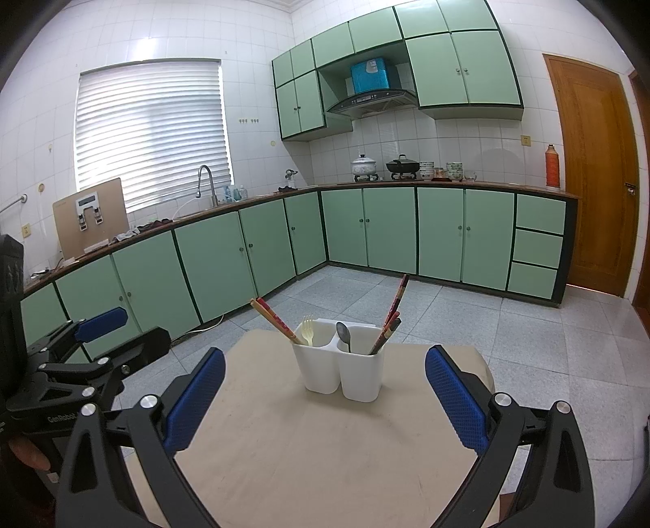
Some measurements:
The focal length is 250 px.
> Point (x=227, y=113) vs the spoon at (x=344, y=335), which is nearer the lens? Tell me briefly.
Pretty sure it's the spoon at (x=344, y=335).
> the pale fork at (x=308, y=330) further than 0.3 m from cam
yes
> From the camera, how far is point (x=389, y=465), in m? Tell me briefly.
About 0.3 m from the camera.
